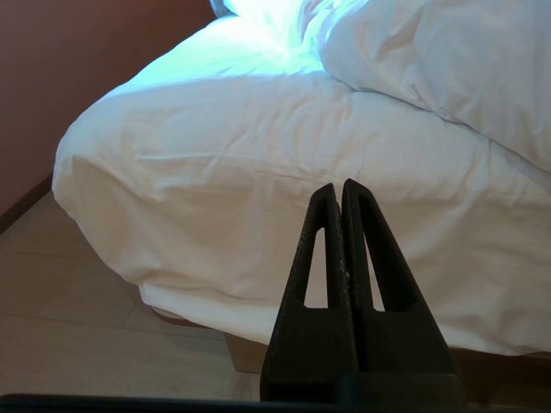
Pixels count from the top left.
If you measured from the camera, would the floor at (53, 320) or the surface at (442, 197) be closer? the surface at (442, 197)
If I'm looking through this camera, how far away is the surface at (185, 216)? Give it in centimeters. 47.7 centimeters
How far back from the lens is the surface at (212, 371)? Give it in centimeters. 80.6 centimeters
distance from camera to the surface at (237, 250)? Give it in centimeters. 48.7 centimeters
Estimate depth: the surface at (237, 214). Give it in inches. 17.9 inches
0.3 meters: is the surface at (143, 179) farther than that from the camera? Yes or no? yes
